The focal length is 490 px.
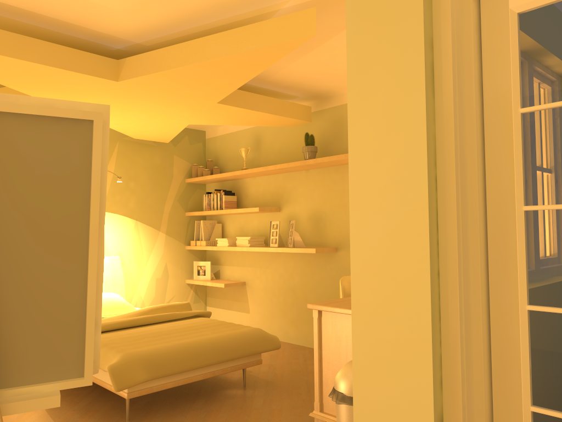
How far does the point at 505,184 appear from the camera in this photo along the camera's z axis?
167cm

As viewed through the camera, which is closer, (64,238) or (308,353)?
(64,238)

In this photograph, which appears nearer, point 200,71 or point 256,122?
point 200,71

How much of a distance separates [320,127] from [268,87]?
71cm

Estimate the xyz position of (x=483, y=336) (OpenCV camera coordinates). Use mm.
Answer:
(696, 432, 1675)

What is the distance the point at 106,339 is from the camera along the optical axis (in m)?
3.25

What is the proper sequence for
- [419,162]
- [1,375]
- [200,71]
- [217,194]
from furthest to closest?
[217,194], [200,71], [419,162], [1,375]

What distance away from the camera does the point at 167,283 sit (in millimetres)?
5623

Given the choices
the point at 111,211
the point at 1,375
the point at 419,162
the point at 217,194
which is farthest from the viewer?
the point at 217,194

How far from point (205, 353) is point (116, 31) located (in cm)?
212

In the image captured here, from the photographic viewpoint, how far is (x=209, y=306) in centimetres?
595

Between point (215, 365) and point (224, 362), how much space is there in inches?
2.9

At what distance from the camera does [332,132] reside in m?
4.59

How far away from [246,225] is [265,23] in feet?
9.93

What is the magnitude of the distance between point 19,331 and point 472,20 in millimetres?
1715

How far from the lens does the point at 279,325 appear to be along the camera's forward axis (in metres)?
5.06

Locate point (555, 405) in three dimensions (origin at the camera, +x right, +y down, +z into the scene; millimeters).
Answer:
(877, 621, 1557)

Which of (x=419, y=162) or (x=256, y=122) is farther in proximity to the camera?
(x=256, y=122)

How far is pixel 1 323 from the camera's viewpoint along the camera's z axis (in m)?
1.15

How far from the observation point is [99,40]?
3.22m

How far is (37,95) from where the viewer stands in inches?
141

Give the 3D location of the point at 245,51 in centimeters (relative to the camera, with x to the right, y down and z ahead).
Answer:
(-21, -91, 278)

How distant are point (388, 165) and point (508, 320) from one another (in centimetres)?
67
